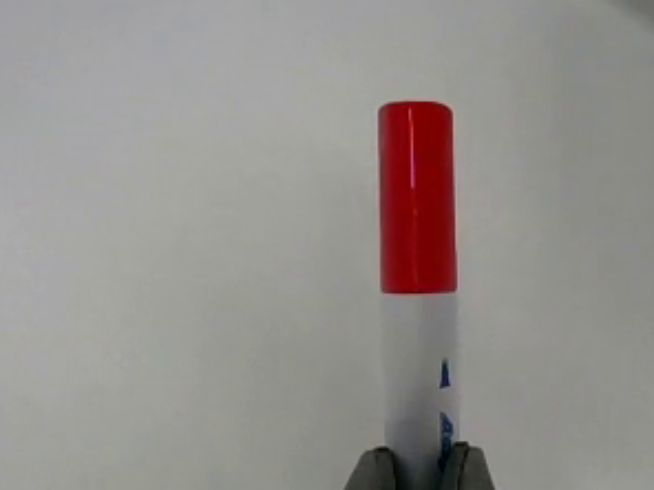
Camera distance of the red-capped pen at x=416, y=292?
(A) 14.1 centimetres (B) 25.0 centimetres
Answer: A
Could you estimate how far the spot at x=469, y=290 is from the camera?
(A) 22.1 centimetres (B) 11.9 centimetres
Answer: A
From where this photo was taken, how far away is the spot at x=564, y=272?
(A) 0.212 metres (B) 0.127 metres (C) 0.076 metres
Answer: A
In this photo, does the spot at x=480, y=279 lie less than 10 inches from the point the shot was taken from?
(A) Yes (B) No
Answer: A
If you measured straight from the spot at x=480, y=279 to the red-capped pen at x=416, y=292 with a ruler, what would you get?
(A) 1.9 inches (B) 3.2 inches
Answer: B
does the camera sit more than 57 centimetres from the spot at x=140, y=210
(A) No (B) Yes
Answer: A
